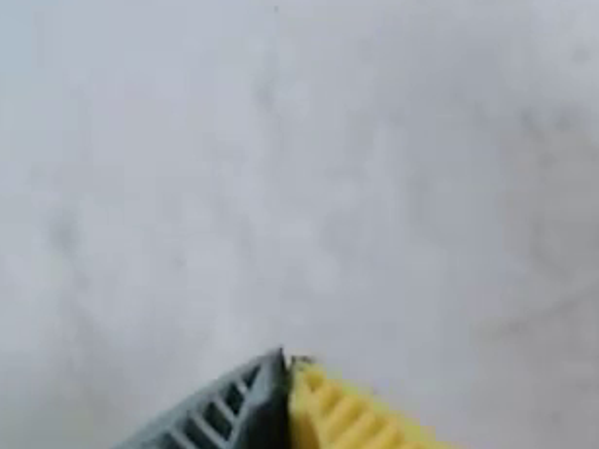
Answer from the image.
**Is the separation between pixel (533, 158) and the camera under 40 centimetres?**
Yes

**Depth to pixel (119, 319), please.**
19.4 centimetres

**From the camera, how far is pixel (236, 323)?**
19.3 centimetres

